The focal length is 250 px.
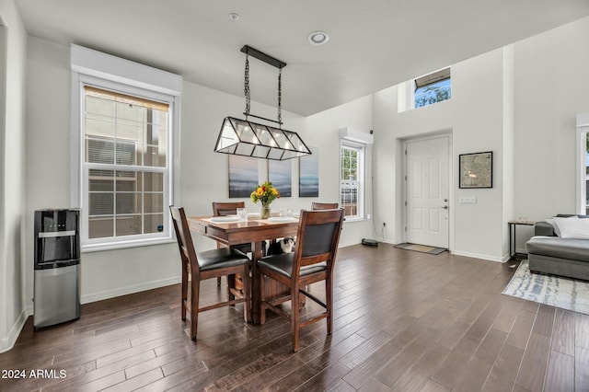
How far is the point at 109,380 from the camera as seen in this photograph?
1569 millimetres

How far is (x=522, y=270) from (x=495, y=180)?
1505mm

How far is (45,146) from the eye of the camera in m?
2.50

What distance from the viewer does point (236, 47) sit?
2617mm

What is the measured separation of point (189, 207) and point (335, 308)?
2265mm

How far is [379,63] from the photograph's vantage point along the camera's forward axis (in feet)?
9.55

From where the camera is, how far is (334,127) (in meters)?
5.31

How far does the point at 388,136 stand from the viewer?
5832mm

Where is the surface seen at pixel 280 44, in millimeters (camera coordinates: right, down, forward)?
(-144, -1530, 2555)

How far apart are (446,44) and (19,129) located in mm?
4024

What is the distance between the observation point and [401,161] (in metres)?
5.87

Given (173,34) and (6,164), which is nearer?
(6,164)

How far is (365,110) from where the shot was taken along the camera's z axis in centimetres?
595

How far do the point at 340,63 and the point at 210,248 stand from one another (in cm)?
295

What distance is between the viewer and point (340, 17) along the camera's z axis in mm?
2170

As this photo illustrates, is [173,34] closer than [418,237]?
Yes

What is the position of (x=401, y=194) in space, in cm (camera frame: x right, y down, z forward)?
(249, -3, 587)

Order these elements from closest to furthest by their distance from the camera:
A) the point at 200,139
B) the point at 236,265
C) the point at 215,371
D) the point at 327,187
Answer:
1. the point at 215,371
2. the point at 236,265
3. the point at 200,139
4. the point at 327,187

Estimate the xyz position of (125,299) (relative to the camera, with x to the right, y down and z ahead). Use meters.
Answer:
(-1.85, 1.13, 2.77)

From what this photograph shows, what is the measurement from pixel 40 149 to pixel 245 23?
2.33 m

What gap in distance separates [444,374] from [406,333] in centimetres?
48

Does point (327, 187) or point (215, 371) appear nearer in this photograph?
point (215, 371)

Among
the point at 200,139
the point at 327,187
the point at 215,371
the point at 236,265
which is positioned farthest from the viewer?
the point at 327,187
